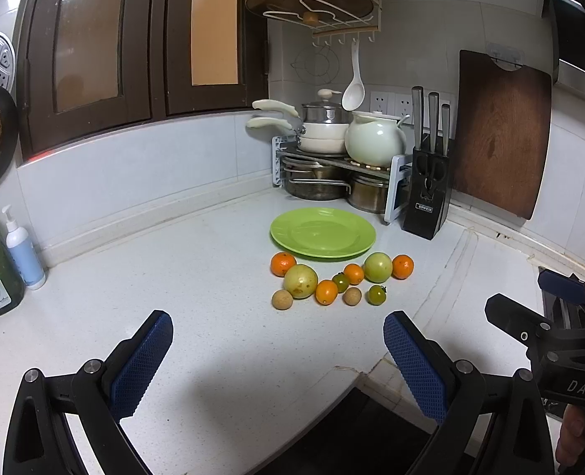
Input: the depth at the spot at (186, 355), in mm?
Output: 273
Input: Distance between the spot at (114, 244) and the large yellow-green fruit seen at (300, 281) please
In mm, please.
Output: 447
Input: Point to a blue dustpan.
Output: not in this picture
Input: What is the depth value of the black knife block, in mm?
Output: 517
